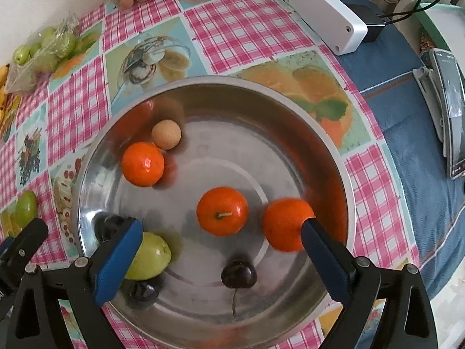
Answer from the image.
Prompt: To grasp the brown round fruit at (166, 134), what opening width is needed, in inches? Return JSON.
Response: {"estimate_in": 1.0}

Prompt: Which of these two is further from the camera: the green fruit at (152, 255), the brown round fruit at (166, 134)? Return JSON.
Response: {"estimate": "brown round fruit"}

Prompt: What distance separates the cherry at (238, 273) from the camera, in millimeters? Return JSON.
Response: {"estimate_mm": 132}

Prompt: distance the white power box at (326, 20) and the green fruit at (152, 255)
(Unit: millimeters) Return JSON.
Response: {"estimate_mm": 281}

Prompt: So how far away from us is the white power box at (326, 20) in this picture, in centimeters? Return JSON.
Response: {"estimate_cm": 15.6}

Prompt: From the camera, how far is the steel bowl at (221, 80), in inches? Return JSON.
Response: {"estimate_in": 5.8}

